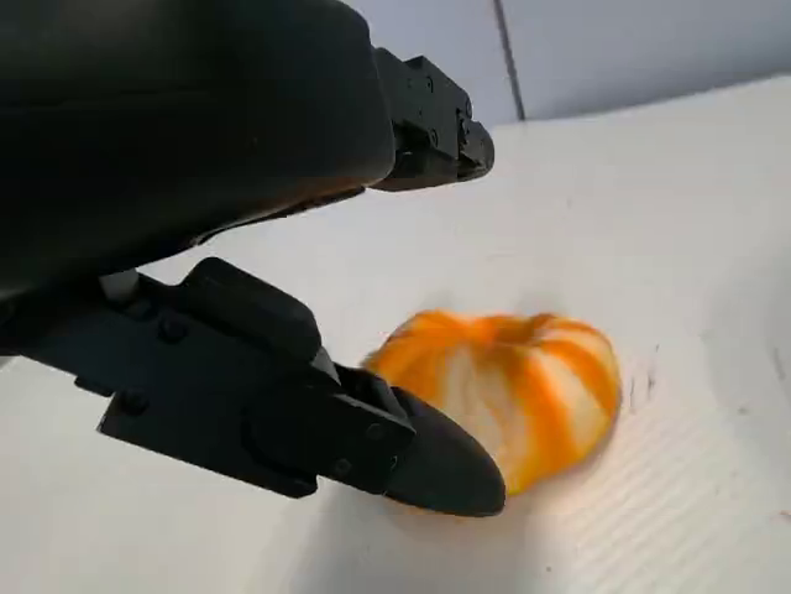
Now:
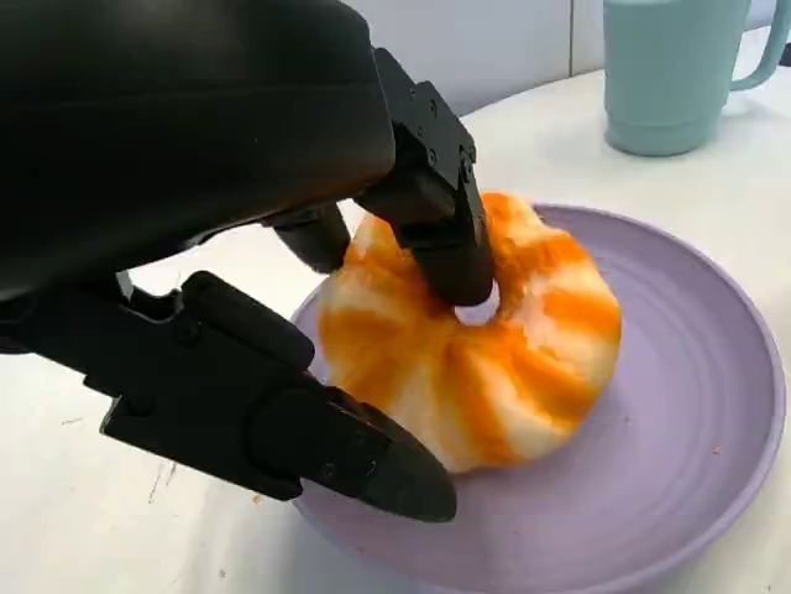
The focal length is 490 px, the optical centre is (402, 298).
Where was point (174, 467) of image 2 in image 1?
[645, 408]
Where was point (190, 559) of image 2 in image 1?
[716, 516]
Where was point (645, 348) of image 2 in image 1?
out of view
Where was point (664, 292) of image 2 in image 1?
out of view
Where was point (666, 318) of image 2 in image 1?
out of view
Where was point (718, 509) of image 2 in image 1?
out of view
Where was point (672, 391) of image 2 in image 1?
out of view
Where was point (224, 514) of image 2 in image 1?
[745, 475]
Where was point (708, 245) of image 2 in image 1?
out of view
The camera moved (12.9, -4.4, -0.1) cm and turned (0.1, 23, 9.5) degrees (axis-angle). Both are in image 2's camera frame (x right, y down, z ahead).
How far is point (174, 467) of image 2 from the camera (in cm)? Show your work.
Match in image 1: (645, 408)
Lens distortion: small
Without the rotation = (645, 408) rotated by (-0.1, -23, -9.5) degrees = (445, 375)
Parallax in x = 445 - 174 = 271 px
Pixels from centre = 445 - 402 = 43 px
Depth = (focal length * move right - pixels from centre * move ahead) / parallax = (490 * 12.9 - 43 * (-0.1)) / 271 = (6321 - (-4.3)) / 271 = 6325.3 / 271 = 23.3 cm
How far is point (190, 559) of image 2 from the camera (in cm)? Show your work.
Match in image 1: (716, 516)
Lens distortion: small
Without the rotation = (716, 516) rotated by (-0.1, -23, -9.5) degrees = (511, 451)
Parallax in x = 511 - 190 = 321 px
Pixels from centre = 511 - 402 = 109 px
Depth = (focal length * move right - pixels from centre * move ahead) / parallax = (490 * 12.9 - 109 * (-0.1)) / 321 = (6321 - (-10.9)) / 321 = 6331.9 / 321 = 19.7 cm
